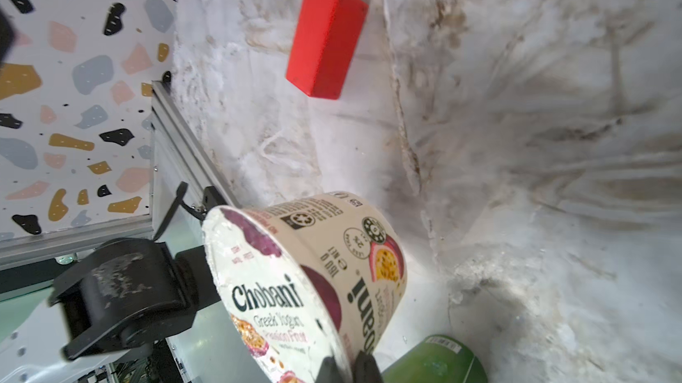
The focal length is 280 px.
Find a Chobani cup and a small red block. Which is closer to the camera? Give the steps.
Chobani cup: pixel (307, 259), depth ≈ 8.4 cm
Small red block: pixel (332, 17), depth ≈ 15.9 cm
Compare the depths: 8.4 < 15.9
Closer to the camera: Chobani cup
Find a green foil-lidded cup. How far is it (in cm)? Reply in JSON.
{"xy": [436, 381], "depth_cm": 14.1}
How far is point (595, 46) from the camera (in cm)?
11.2
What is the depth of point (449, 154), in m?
0.159
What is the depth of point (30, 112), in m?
0.371
